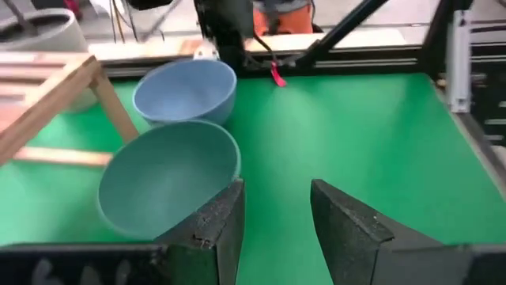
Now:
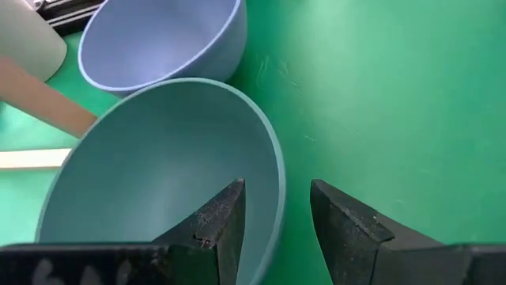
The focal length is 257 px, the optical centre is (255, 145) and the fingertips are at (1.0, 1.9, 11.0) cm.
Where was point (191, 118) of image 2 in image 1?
[195, 144]
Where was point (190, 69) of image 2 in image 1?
[202, 116]
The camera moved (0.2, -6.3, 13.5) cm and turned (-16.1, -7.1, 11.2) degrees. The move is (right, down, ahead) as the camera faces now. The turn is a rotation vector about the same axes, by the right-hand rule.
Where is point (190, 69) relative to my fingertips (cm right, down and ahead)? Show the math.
In image 1: (202, 116)
Lens distortion: small
Corrected for the turn = (202, 116) rotated by (16.1, 7.1, -11.2) degrees = (220, 49)
Disparity in x = 220 − 190 = 30 px
Pixels from centre = 220 − 255 = -35 px
Depth = (focal length × move right − pixels from centre × move ahead) ÷ disparity = (257 × 0.2 − (-35) × 13.5) ÷ 30 = (51.4 − (-472.5)) ÷ 30 = 523.9 ÷ 30 = 17.5 cm
Right of the camera = (x − centre x) × depth ÷ focal length = (190 − 255) × 17.5 ÷ 257 = -4.4 cm
Down from the camera = (y − centre y) × depth ÷ focal length = (69 − 145) × 17.5 ÷ 257 = -5.2 cm
From the fingertips = (right, down, depth) − fingertips = (-4.4, -5.2, 17.5) − (1.0, 1.9, 11.0) = (-5.4, -7.1, 6.5) cm
Between the fingers? no
